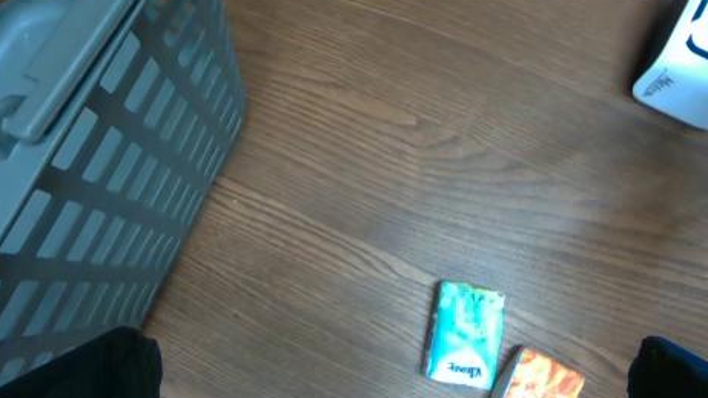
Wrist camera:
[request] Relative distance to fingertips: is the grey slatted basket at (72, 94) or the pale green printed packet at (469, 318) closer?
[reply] Between the grey slatted basket at (72, 94) and the pale green printed packet at (469, 318), my fingertips are closest to the grey slatted basket.
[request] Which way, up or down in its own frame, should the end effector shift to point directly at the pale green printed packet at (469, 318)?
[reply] In the gripper's own frame, pointing straight at the pale green printed packet at (469, 318) requires the gripper to move down.
